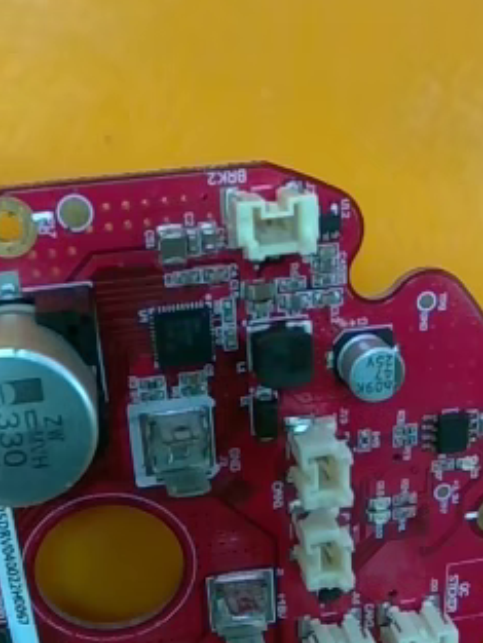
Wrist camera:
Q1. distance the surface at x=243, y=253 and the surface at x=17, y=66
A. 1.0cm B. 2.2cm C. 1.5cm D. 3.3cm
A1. D. 3.3cm

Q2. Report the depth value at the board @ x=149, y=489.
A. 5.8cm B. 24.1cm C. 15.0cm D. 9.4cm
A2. D. 9.4cm

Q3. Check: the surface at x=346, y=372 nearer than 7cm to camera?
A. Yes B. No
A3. B. No

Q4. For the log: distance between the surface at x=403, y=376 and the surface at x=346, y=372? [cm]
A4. 0.7cm.

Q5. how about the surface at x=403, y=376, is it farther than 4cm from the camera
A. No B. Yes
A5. B. Yes

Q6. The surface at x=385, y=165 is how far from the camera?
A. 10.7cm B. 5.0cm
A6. A. 10.7cm

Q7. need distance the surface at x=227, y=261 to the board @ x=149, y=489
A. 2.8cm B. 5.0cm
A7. A. 2.8cm

